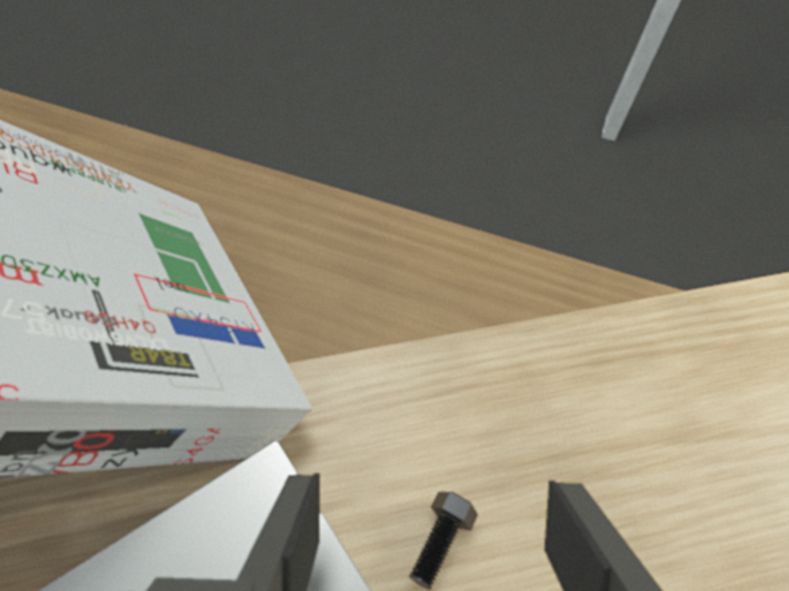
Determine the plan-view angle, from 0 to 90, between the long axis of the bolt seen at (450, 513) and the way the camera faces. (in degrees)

26°.

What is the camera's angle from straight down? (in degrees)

36°.

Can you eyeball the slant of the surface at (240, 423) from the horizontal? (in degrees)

90°.

